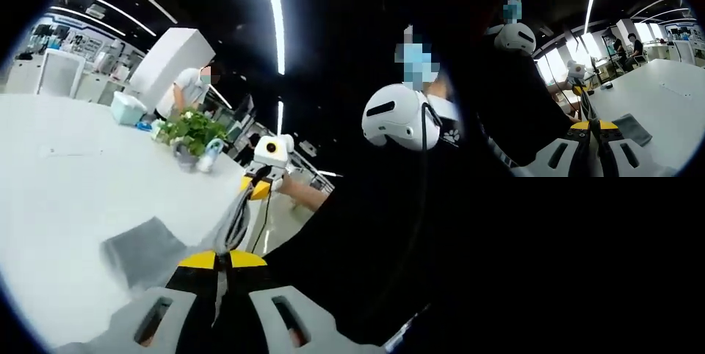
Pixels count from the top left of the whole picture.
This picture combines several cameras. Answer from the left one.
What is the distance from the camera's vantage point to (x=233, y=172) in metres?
1.382

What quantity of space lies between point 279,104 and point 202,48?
256.3 cm

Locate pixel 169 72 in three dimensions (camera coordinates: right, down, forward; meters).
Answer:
(-1.250, -2.249, 2.561)

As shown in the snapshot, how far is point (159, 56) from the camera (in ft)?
7.853

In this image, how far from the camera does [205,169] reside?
2.904 ft

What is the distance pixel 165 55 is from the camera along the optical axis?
2.350 m

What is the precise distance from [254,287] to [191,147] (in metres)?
0.809

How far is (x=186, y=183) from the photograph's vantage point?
0.647m

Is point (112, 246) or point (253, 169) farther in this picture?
point (253, 169)

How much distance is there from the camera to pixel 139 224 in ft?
1.025

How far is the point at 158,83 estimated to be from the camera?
100.49 inches

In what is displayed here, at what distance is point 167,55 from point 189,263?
12.191 feet

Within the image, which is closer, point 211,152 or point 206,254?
point 206,254

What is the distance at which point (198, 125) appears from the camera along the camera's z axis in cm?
79.2

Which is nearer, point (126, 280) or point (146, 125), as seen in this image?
point (126, 280)

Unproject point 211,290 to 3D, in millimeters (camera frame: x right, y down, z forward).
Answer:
(-8, 53, 60)

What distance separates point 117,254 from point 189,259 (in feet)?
0.756
